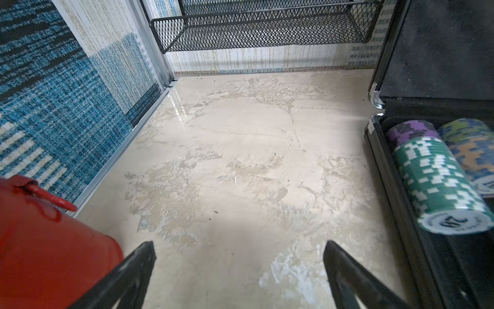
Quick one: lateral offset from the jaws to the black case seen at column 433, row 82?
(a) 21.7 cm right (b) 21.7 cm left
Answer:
a
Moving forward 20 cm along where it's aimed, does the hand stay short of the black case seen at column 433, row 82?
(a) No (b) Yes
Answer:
a
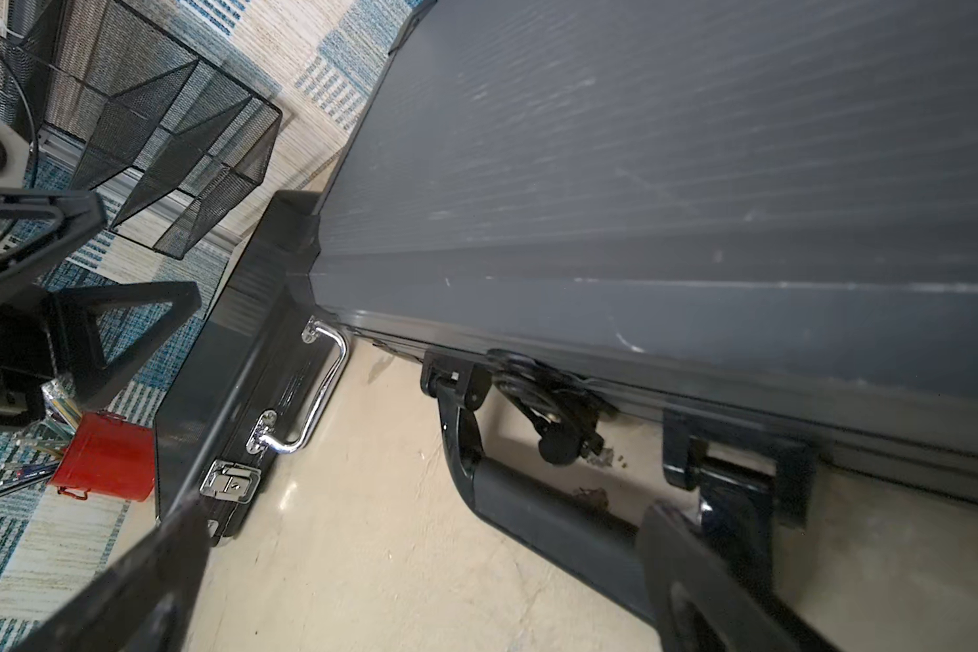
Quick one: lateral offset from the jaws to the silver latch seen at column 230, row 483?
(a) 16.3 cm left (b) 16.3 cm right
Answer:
a
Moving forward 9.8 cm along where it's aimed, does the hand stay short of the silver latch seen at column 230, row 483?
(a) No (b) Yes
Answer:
b
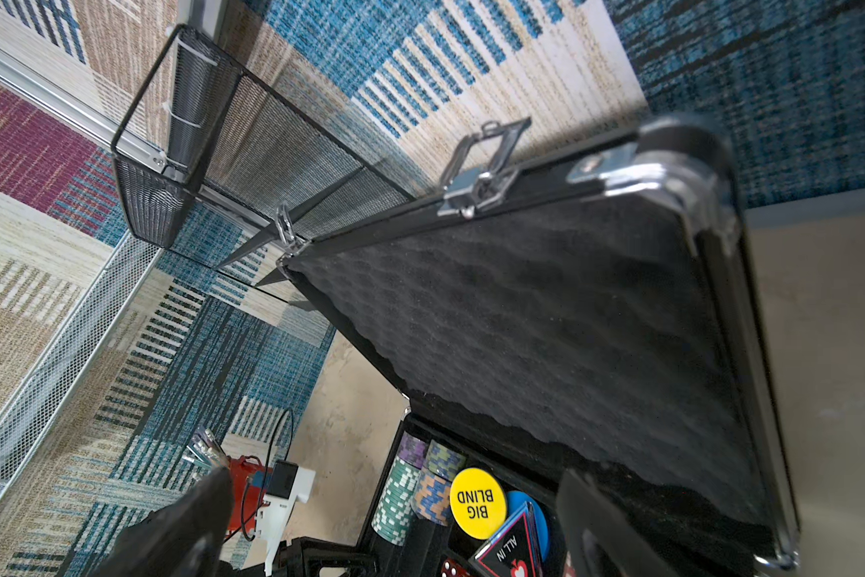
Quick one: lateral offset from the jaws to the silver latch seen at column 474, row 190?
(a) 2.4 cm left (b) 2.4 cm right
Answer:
b
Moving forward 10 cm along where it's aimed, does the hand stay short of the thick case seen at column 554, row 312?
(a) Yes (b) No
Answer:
b
